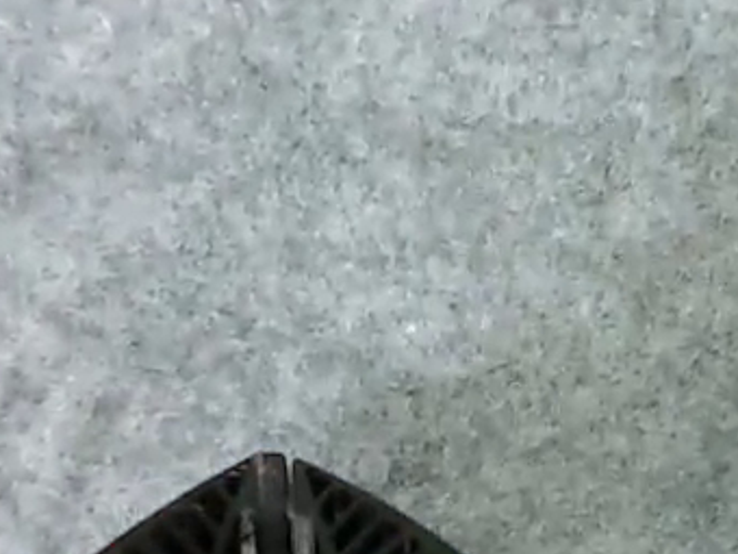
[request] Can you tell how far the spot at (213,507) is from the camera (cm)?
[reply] around 11.7 centimeters
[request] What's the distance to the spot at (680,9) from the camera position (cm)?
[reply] around 15.4 centimeters
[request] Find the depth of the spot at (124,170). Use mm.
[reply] around 141 millimeters
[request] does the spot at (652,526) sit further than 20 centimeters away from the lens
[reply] nope
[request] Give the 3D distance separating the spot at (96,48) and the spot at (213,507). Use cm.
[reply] around 6.8 centimeters
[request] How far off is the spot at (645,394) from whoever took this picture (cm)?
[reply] around 15.1 centimeters
